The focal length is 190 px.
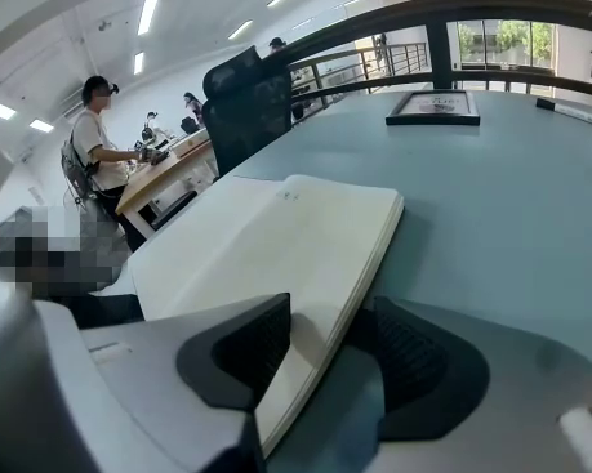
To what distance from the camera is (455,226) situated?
0.12 metres

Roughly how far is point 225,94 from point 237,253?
3.116 feet

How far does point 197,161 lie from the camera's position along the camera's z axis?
0.93m

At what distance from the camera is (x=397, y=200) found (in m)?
0.14

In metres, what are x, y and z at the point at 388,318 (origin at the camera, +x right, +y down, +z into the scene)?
(0.039, 0.038, 0.079)

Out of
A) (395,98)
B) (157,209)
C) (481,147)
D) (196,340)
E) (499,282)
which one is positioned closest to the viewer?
(196,340)

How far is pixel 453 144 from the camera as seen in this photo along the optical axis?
6.68 inches

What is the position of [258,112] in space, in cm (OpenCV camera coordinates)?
(-18.5, -53.7, 76.0)

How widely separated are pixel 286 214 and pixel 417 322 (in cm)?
13.8

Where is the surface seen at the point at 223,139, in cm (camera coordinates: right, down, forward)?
(-36.9, -45.7, 87.3)

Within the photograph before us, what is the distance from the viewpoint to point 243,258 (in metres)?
0.17

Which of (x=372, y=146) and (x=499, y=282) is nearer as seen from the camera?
(x=499, y=282)

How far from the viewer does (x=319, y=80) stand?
184.3cm

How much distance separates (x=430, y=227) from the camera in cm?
12.5

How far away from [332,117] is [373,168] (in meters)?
0.28

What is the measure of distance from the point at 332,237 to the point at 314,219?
1.06 inches

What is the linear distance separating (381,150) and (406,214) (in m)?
0.13

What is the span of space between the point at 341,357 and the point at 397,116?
1.092 feet

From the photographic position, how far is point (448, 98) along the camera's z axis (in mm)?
245

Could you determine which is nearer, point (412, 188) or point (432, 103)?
point (412, 188)

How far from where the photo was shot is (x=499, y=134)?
0.469 feet

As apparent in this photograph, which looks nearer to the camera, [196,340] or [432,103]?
[196,340]

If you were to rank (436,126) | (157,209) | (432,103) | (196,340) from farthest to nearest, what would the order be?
1. (157,209)
2. (432,103)
3. (436,126)
4. (196,340)
